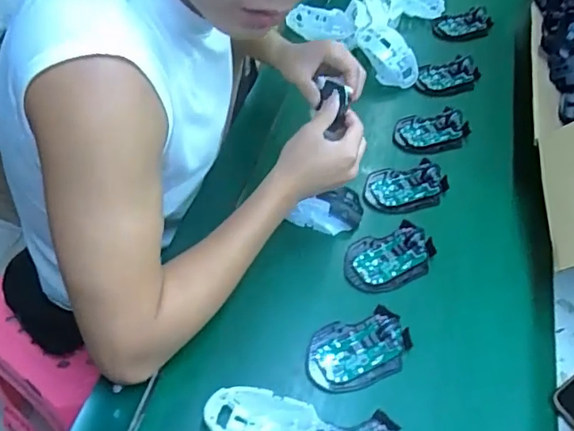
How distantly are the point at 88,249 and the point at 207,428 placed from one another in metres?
0.195

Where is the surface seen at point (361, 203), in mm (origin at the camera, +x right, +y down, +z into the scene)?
(96, -16, 703)

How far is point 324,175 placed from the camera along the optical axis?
576 mm

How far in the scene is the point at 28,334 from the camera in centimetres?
84.6

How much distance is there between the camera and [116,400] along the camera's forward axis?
53.0 cm

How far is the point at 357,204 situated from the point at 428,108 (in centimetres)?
23.4

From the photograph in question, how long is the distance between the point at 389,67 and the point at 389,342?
45.3cm

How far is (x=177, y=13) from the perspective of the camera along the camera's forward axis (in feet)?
1.552

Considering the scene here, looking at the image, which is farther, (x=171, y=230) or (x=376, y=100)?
(x=376, y=100)

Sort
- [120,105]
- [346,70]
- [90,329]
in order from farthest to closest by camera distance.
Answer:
[346,70] → [90,329] → [120,105]

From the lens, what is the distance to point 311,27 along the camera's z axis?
0.919 meters

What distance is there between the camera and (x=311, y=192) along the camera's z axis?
0.582 metres

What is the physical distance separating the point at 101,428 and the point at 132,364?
7.9cm

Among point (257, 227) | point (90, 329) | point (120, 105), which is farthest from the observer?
point (257, 227)

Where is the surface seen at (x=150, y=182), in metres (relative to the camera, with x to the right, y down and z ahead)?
(-0.116, -0.028, 0.459)

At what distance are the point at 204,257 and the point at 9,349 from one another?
512 millimetres

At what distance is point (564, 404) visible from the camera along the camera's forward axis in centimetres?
56.4

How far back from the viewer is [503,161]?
77.8 cm

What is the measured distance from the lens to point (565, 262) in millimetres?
550

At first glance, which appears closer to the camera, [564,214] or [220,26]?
[220,26]

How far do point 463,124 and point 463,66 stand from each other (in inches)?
5.48

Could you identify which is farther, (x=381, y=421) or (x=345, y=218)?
(x=345, y=218)

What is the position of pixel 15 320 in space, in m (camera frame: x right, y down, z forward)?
(-0.426, 0.165, 0.852)
